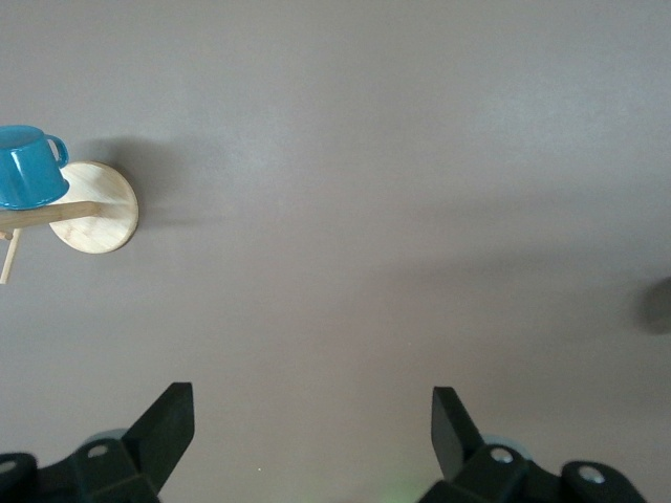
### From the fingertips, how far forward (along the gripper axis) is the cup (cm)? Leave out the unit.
28.5

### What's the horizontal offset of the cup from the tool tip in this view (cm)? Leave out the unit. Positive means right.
-32.2

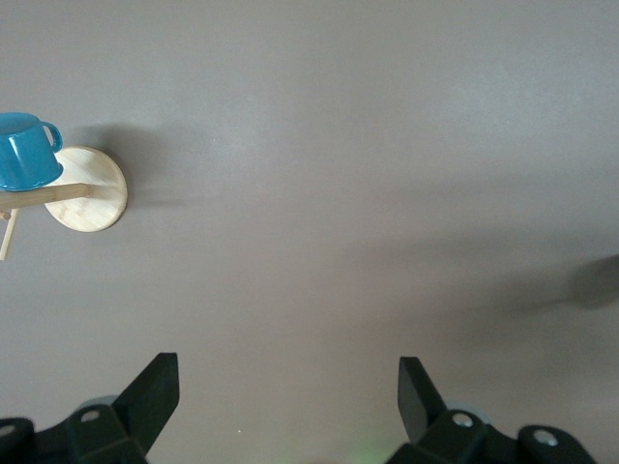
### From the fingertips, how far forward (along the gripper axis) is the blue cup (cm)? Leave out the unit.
28.1

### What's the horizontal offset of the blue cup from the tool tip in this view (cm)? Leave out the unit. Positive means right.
-32.1

